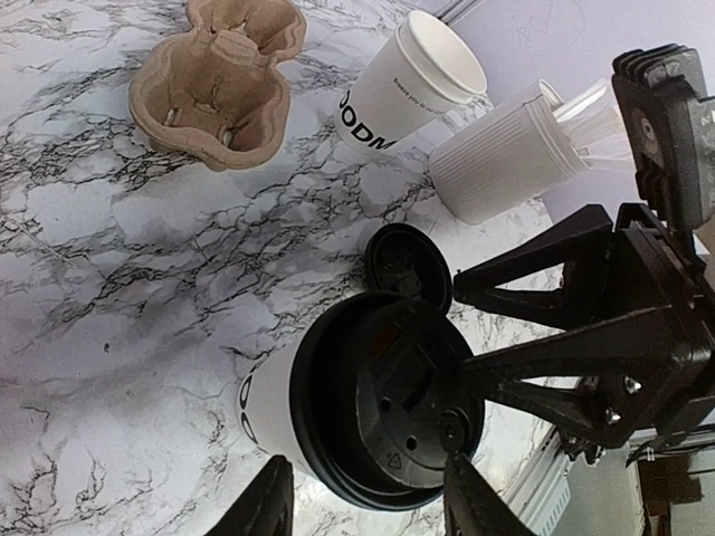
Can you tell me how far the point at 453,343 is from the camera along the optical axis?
150mm

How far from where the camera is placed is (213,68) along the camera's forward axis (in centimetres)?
23.0

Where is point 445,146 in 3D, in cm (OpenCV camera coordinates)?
(9.0, -14.3, 39.6)

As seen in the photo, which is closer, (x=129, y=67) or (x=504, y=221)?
(x=129, y=67)

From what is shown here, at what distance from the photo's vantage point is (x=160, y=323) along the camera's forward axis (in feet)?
0.643

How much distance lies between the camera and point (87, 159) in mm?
190

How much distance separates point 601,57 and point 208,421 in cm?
76.8

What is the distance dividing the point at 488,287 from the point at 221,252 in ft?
0.542

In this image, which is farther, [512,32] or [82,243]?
[512,32]

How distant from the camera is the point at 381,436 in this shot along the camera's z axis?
0.115 meters

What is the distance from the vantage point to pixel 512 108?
0.322 metres

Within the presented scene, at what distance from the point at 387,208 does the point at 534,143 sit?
153mm

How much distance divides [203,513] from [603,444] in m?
0.207

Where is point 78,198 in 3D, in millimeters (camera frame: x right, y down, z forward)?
(-174, -47, 182)

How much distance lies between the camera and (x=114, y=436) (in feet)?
0.524

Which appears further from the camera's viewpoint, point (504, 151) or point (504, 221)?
point (504, 221)

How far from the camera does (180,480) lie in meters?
0.173

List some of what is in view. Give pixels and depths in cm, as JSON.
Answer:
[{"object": "ribbed utensil cylinder", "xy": [503, 162], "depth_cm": 34.1}]
